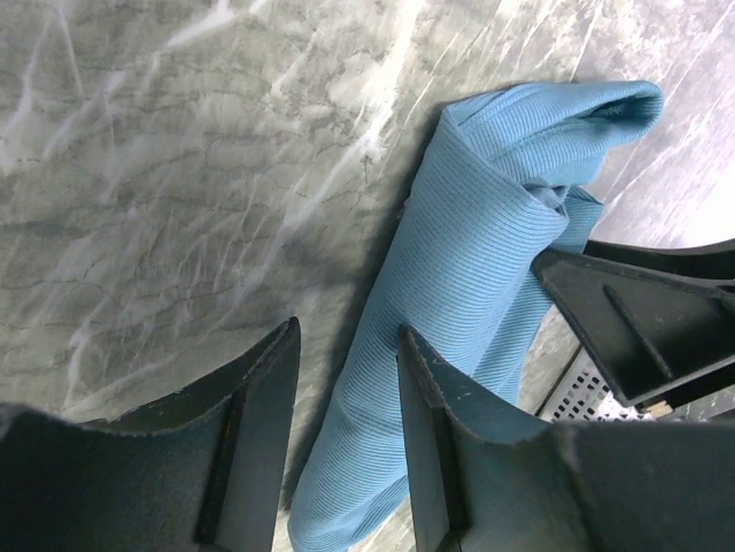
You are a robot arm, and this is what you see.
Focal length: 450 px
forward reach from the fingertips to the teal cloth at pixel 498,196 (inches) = 1.1
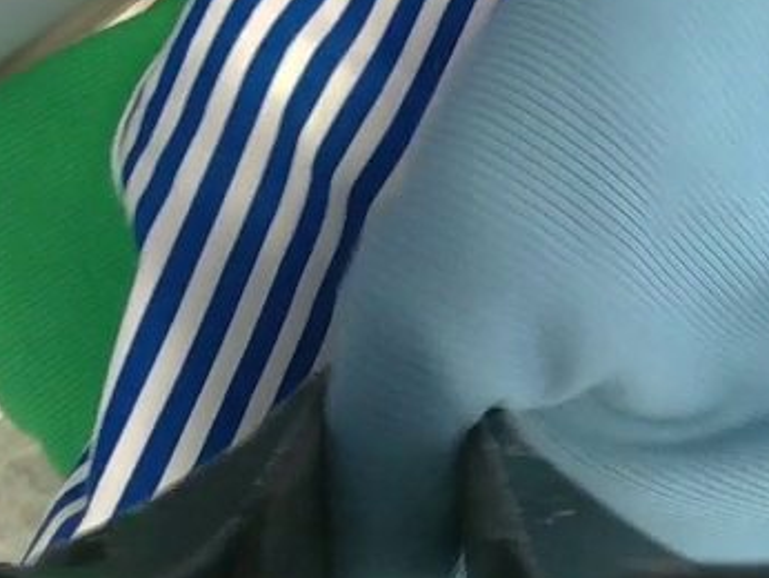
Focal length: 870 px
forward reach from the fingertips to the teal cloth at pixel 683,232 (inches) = 0.5
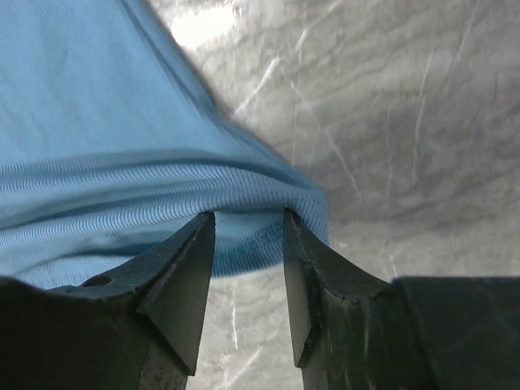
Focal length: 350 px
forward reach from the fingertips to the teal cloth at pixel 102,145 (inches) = 1.3
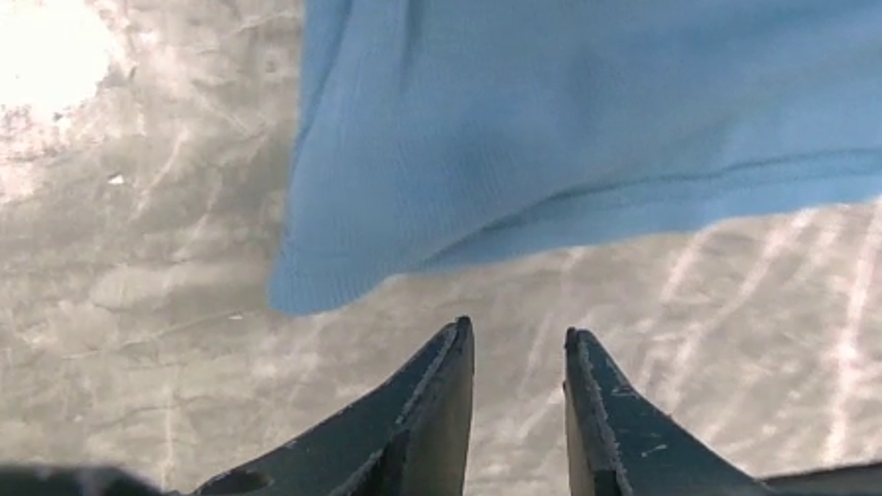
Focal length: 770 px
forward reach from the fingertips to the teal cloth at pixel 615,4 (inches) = 3.6
